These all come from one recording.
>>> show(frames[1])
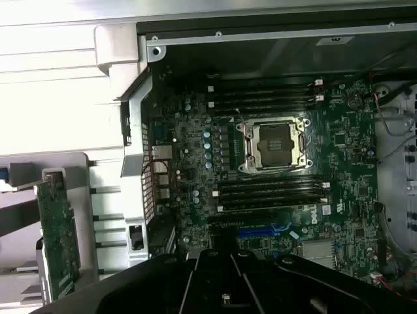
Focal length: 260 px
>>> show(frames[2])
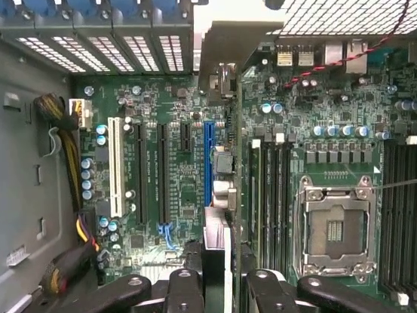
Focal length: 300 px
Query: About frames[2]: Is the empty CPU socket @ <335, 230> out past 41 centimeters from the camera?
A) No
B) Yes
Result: A)
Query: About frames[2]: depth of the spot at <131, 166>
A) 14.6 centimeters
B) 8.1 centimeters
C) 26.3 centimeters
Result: C)
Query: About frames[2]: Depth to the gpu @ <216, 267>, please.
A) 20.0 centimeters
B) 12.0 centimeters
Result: B)
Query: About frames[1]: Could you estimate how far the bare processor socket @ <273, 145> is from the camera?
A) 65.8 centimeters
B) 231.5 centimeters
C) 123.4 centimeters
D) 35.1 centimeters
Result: D)
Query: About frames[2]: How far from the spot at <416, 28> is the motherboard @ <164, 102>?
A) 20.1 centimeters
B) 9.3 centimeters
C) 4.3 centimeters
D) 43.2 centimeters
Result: A)
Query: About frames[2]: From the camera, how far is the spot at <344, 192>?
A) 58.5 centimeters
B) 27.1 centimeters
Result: B)
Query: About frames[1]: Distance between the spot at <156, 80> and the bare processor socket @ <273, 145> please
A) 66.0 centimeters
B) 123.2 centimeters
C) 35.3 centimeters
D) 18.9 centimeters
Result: D)
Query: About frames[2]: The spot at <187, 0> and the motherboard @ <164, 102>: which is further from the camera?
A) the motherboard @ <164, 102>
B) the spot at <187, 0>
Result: A)
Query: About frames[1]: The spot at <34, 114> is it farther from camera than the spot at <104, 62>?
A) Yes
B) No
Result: A)
